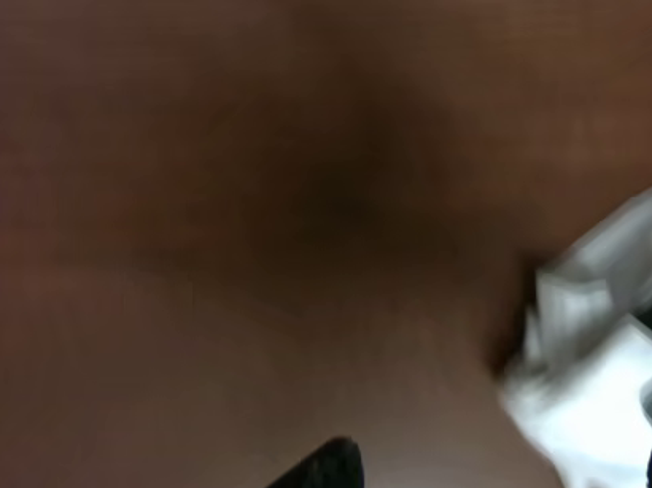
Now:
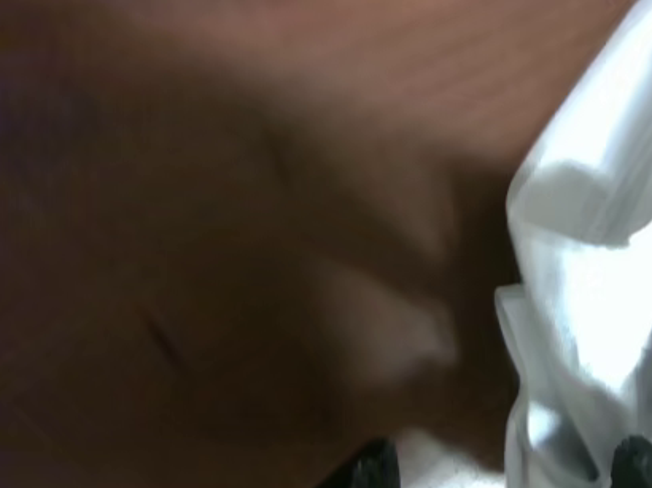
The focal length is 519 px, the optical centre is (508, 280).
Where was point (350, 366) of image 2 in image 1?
[462, 357]
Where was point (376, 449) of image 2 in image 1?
on the gripper
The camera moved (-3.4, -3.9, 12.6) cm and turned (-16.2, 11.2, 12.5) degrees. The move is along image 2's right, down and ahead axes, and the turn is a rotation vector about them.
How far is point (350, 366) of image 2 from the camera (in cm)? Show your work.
In image 1: (462, 357)
Lens distortion: small
Corrected for the turn = (462, 357) rotated by (16.2, -11.2, -12.5) degrees = (359, 230)
Disparity in y = 230 - 366 = -136 px
Pixels from centre = 230 - 280 = -50 px
Depth = (focal length * move down - pixels from centre * move ahead) / disparity = (519 * (-3.9) - (-50) * 12.6) / (-136) = (-2024.1 - (-630)) / (-136) = -1394.1 / (-136) = 10.3 cm
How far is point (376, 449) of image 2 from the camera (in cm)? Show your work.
In image 1: it moves with the camera, so can't triangulate
Depth by eye: about 8.5 cm
